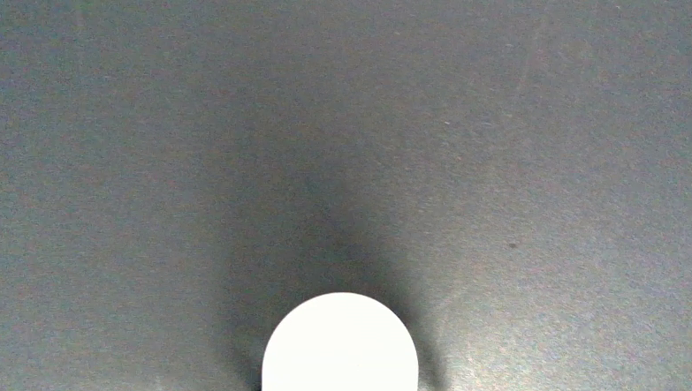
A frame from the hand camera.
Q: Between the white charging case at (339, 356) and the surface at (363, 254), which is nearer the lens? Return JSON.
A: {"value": "white charging case at (339, 356)"}
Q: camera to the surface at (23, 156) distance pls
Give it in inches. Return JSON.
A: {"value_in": 4.0}
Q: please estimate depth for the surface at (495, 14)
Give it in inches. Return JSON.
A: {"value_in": 4.2}
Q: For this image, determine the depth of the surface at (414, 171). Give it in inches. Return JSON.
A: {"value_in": 4.3}
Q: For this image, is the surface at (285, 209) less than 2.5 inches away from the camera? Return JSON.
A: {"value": false}
